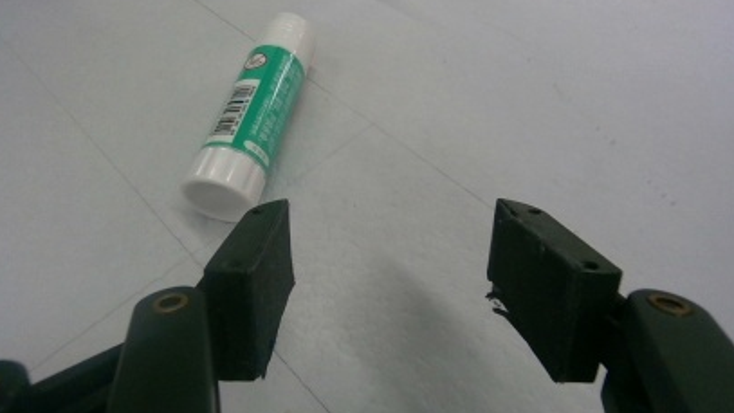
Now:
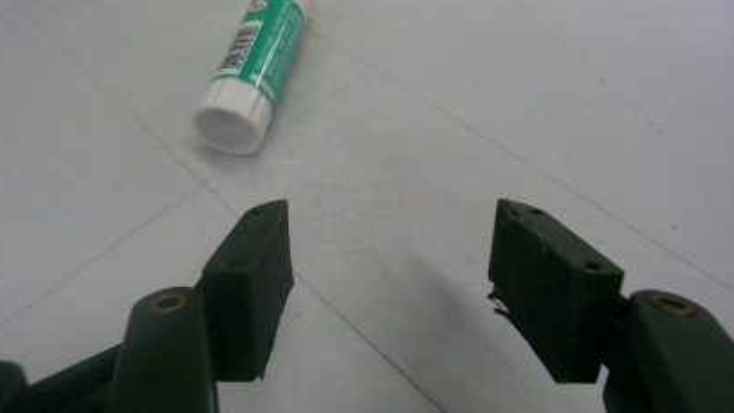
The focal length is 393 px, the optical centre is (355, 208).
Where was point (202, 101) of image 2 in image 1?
[192, 172]
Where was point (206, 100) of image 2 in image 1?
[196, 170]
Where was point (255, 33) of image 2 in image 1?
[251, 93]
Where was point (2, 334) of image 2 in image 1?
out of view
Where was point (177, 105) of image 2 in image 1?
[168, 162]
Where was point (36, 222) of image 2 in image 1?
[8, 296]
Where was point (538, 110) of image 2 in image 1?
[546, 176]
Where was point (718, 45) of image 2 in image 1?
[730, 107]
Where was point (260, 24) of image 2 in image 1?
[257, 83]
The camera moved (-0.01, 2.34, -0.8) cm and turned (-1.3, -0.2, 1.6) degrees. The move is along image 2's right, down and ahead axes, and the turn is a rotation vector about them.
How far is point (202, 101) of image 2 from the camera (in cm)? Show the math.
Same point in image 1: (192, 172)
Lens distortion: small
Corrected for the turn = (192, 172) rotated by (1.3, 0.2, -1.6) degrees = (192, 168)
Shift in y = 168 - 101 = 67 px
Pixels from centre = 168 - 208 = -40 px
Depth = (focal length * move down - pixels from centre * move ahead) / shift = (393 * 2.34 - (-40) * (-0.8)) / 67 = (919.62 - 32) / 67 = 887.62 / 67 = 13.2 cm
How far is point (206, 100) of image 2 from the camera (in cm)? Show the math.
Same point in image 1: (196, 170)
Lens distortion: small
Corrected for the turn = (196, 170) rotated by (1.3, 0.2, -1.6) degrees = (196, 165)
Shift in y = 165 - 100 = 65 px
Pixels from centre = 165 - 208 = -43 px
Depth = (focal length * move down - pixels from centre * move ahead) / shift = (393 * 2.34 - (-43) * (-0.8)) / 65 = (919.62 - 34.4) / 65 = 885.22 / 65 = 13.6 cm
